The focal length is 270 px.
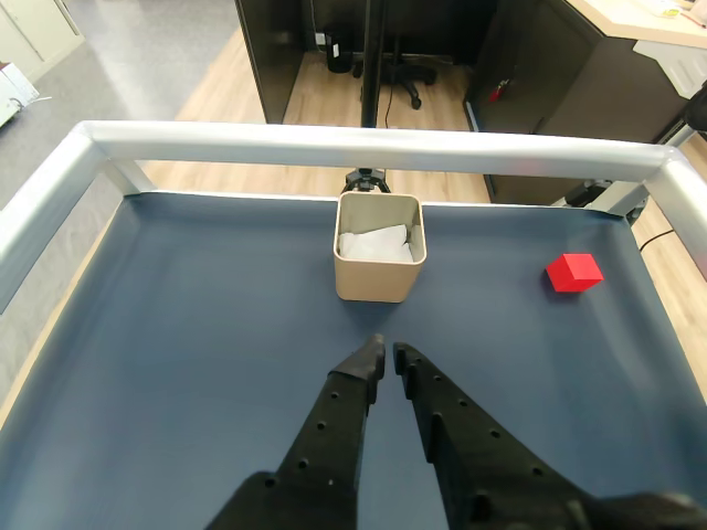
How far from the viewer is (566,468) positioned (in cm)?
25.9

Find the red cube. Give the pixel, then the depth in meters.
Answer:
(574, 272), 0.329 meters

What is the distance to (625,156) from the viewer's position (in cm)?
32.5

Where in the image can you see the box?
(378,276)

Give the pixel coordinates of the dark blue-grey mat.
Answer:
[199,331]

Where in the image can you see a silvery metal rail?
[376, 147]

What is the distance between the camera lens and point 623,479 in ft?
0.835
